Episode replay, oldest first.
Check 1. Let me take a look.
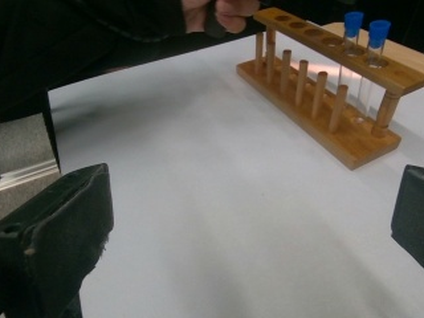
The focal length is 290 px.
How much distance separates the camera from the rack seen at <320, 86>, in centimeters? 29.9
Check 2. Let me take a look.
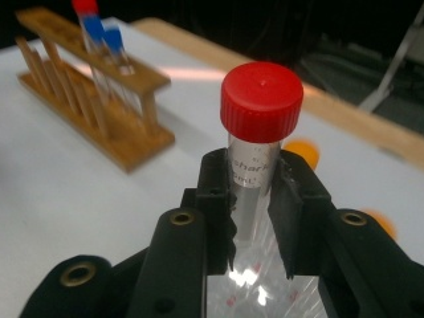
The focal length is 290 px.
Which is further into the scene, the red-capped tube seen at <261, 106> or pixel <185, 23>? pixel <185, 23>
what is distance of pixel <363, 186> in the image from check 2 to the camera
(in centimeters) 30.0
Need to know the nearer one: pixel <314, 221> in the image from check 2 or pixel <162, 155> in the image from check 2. pixel <314, 221> in the image from check 2
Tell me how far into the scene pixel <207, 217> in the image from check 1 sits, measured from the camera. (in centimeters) 26.5
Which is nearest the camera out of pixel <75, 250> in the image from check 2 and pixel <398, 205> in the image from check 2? pixel <75, 250> in the image from check 2
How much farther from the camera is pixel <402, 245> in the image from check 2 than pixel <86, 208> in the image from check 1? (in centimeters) 17.6
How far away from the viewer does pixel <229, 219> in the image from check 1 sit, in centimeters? 26.1
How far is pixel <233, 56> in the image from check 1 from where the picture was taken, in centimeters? 49.4
